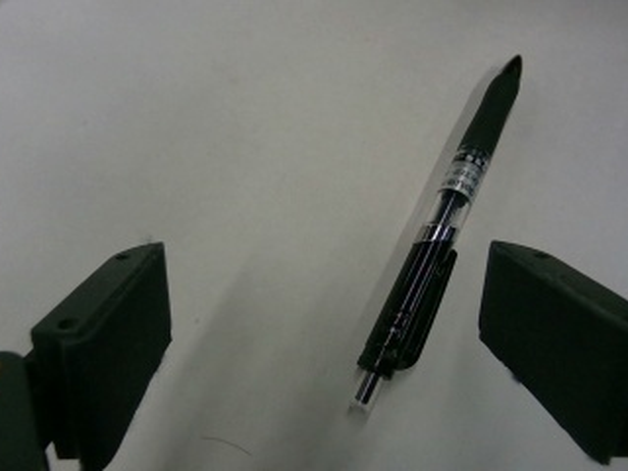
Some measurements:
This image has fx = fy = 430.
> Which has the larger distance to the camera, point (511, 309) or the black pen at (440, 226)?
the black pen at (440, 226)
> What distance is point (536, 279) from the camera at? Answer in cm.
roughly 8cm
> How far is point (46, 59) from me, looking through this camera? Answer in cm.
roughly 16cm
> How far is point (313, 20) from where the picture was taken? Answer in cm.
roughly 18cm
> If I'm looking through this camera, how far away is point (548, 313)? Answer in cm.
roughly 8cm
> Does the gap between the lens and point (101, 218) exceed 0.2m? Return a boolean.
false
